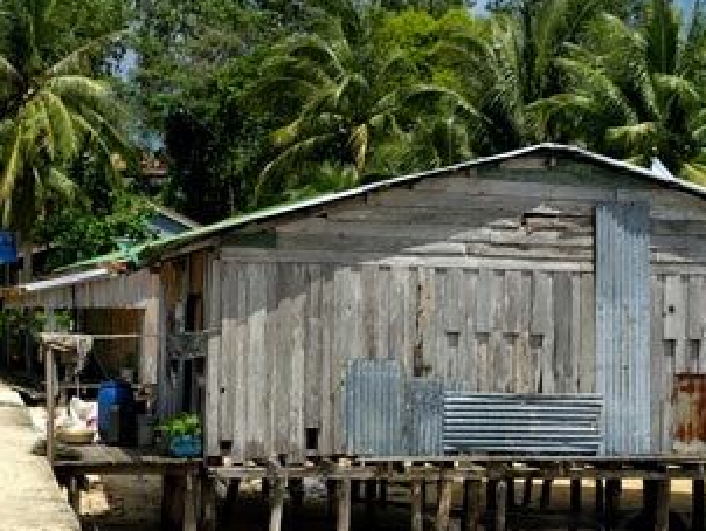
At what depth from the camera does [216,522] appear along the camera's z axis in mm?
14775

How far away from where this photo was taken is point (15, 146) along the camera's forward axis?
27.5 meters

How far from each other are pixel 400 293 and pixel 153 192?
110 feet

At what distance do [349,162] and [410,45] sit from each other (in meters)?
12.1

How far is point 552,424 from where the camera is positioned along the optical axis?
14109mm

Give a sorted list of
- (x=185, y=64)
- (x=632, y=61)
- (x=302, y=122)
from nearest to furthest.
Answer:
(x=632, y=61) → (x=302, y=122) → (x=185, y=64)

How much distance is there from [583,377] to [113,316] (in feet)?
47.3

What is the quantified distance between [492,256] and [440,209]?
0.87m

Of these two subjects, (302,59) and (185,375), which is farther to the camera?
(302,59)

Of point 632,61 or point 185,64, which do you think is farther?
point 185,64

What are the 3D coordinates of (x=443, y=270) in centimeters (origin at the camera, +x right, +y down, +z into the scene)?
(107, 7, 1384)

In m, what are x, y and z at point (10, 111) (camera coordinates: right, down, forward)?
(-9.35, -4.26, 29.72)

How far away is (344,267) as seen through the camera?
44.4 ft

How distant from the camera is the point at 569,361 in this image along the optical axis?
14.2 metres

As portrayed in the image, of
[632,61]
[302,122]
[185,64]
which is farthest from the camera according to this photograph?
[185,64]

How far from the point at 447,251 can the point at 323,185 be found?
14642 mm

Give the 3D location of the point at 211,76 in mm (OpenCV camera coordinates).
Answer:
(-5179, -6865, 40598)

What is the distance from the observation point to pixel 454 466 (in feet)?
45.1

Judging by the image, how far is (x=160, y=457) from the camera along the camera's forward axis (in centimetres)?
1330

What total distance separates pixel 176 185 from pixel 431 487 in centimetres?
2328

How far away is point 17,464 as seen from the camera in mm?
13147

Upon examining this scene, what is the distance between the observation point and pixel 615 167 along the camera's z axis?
1438cm

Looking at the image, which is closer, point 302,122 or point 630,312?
point 630,312
